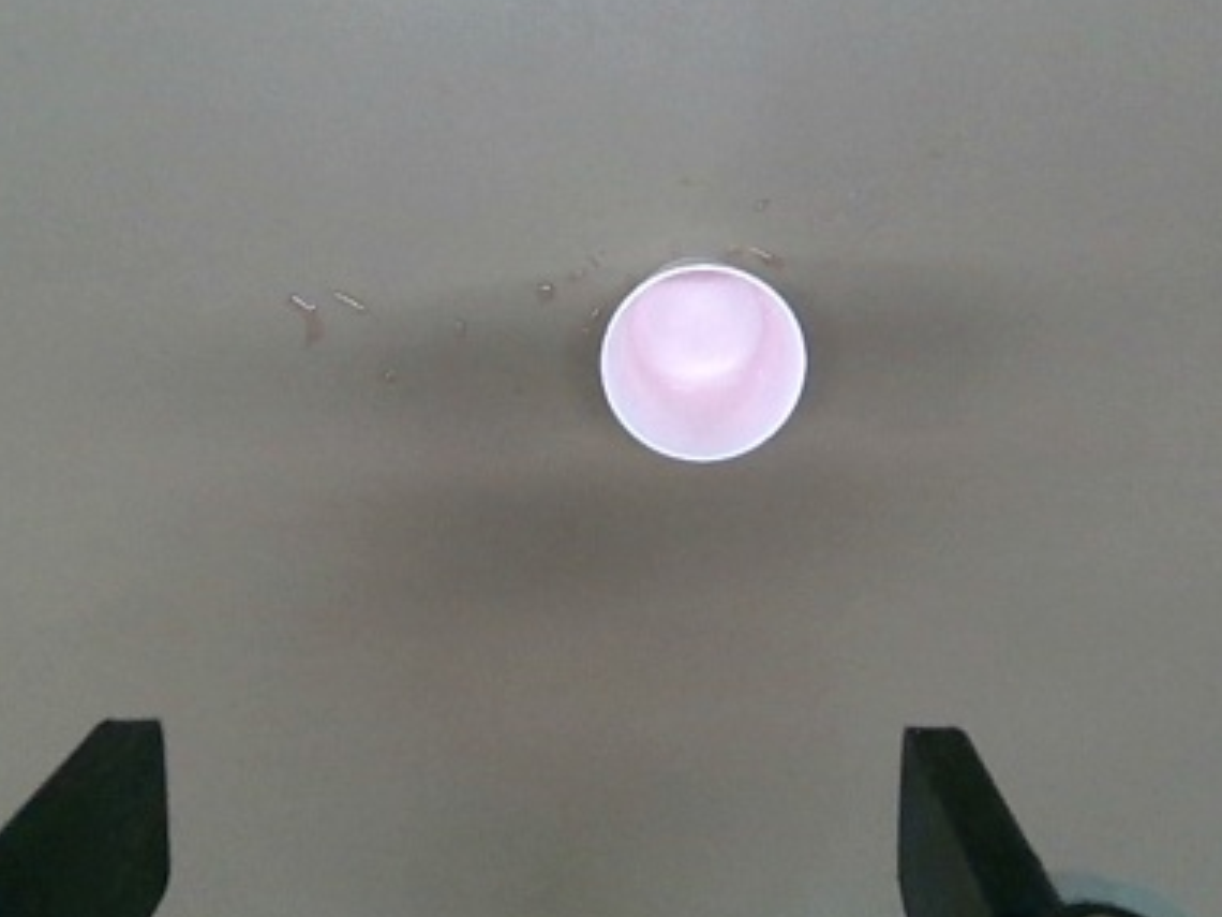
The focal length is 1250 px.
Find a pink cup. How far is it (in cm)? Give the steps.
Location: (705, 352)
Opposite edges: (632, 433), (773, 292)
Size in pixels = √((773 - 632)² + (433 - 292)²) = 199 px
True size ≈ 8.6 cm
Distance = focal length × true size / size in pixels = 1250 × 8.6 / 199 = 54.0 cm
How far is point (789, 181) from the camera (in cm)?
53.7
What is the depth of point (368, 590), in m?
0.57
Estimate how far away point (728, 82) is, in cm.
53.0
